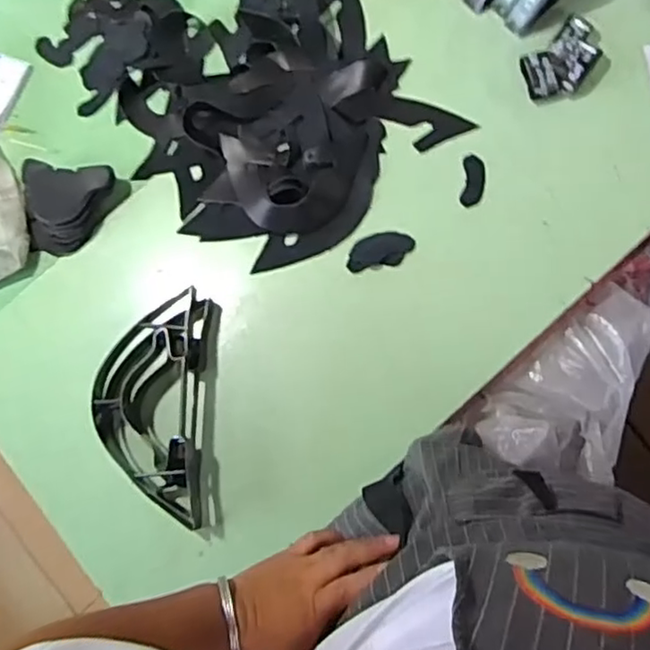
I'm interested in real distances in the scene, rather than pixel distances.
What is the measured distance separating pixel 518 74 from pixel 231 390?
576 millimetres

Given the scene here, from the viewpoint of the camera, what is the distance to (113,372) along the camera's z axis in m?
0.813

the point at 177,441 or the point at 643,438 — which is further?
the point at 643,438

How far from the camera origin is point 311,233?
0.864 m

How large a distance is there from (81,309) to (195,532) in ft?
1.109

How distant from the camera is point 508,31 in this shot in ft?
2.926

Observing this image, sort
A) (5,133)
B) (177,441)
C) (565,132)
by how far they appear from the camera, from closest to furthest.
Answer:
1. (177,441)
2. (565,132)
3. (5,133)

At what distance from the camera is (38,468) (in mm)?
827

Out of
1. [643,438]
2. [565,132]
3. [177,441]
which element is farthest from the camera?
[643,438]

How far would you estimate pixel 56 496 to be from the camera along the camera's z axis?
81.9cm

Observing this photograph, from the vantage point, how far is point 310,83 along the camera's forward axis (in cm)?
89.0

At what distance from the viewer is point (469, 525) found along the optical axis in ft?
1.402

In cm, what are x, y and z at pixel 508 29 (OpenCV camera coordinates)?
(25.8, -41.3, 89.8)

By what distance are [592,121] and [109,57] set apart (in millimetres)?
702

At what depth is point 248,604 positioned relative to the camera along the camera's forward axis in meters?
0.522

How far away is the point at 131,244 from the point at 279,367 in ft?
0.905

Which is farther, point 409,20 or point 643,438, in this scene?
point 643,438

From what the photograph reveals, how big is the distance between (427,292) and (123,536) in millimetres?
492

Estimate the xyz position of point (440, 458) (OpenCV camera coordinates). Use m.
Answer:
(0.109, 0.126, 0.606)

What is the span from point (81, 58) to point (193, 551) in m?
0.736

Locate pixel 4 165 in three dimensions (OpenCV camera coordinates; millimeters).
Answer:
(-466, -233, 933)

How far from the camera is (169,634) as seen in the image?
48.5 centimetres

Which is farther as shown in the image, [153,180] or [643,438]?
[643,438]
